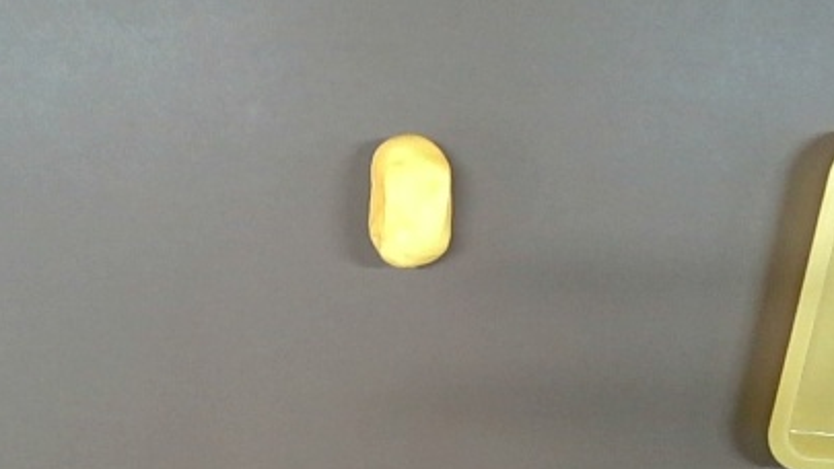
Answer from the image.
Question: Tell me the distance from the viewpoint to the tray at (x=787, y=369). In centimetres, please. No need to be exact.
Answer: 60 cm

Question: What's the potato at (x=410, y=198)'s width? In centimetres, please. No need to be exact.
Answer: 6 cm

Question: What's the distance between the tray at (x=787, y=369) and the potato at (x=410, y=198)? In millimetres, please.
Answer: 315 mm

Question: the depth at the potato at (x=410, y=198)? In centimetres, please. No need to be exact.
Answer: 55 cm

